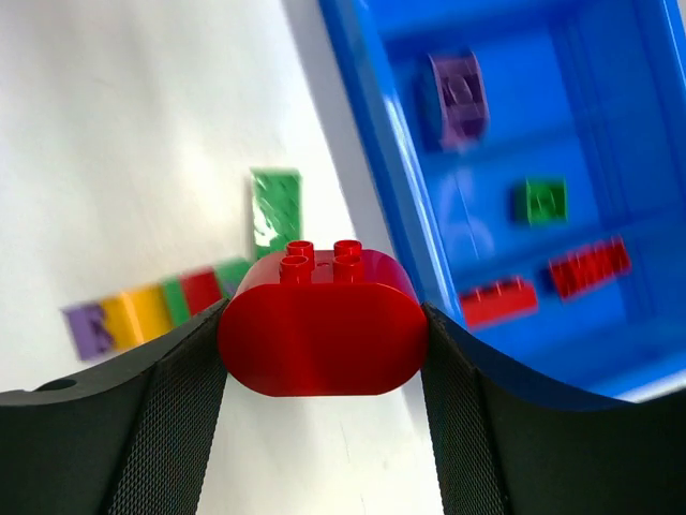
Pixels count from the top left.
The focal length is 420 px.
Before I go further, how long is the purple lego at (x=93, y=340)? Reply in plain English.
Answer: I'd put the purple lego at (x=93, y=340) at 2.9 cm.
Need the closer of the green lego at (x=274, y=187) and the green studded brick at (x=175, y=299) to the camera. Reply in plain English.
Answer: It's the green studded brick.
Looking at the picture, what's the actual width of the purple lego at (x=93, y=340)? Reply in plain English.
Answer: Somewhere near 1.7 cm.
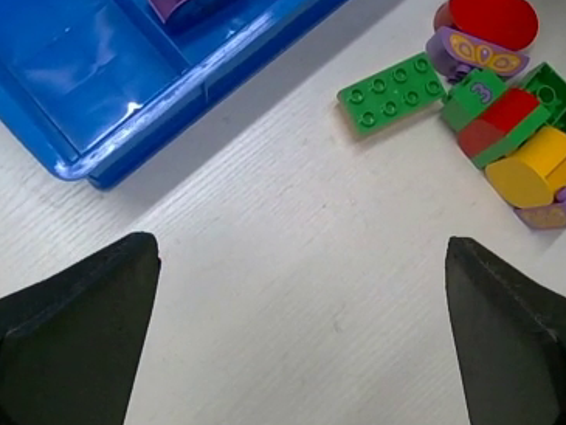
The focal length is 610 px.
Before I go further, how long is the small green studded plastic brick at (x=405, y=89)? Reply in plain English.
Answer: I'd put the small green studded plastic brick at (x=405, y=89) at 6.3 cm.
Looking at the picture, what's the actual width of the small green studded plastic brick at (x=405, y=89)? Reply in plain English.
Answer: Somewhere near 3.1 cm.
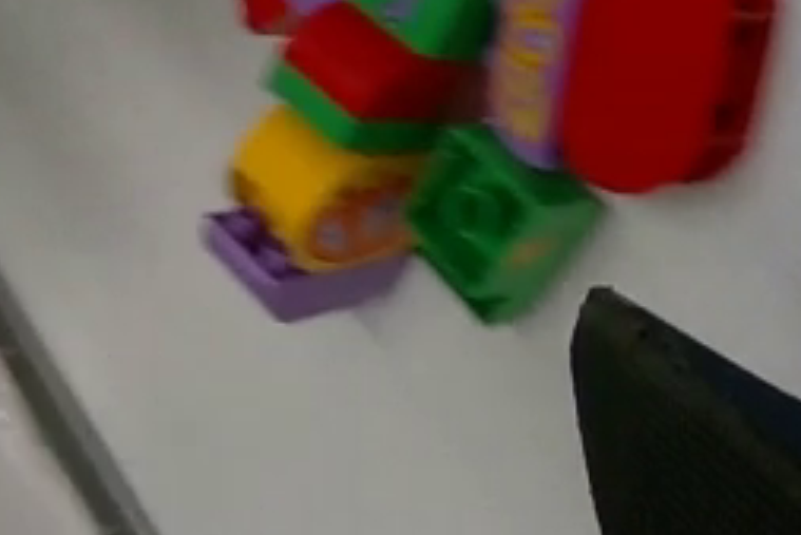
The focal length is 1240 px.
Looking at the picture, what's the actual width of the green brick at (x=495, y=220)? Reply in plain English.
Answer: Somewhere near 4.5 cm.
